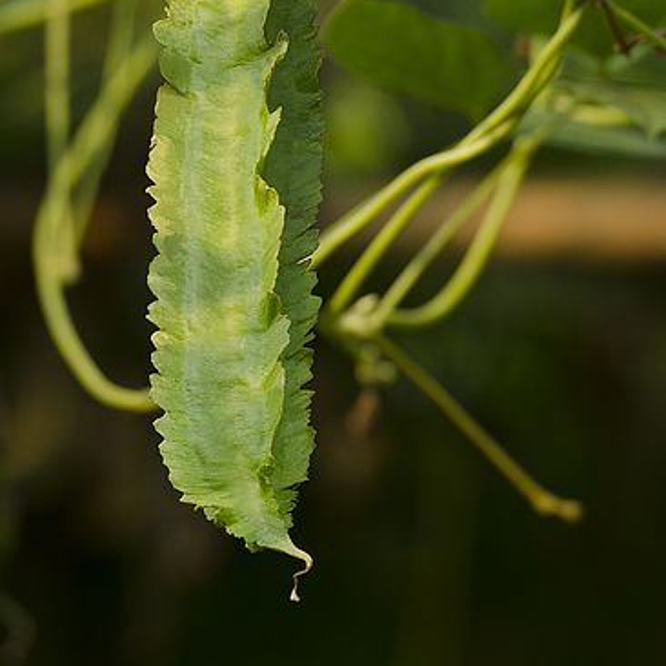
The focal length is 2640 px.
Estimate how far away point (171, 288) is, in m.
0.599
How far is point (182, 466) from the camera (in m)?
0.591
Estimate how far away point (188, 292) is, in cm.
59.9
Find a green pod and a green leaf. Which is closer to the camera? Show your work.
Green pod: pixel (235, 224), depth ≈ 59.5 cm
Green leaf: pixel (415, 53), depth ≈ 75.1 cm
Comparison: 59.5 < 75.1
Closer to the camera: green pod
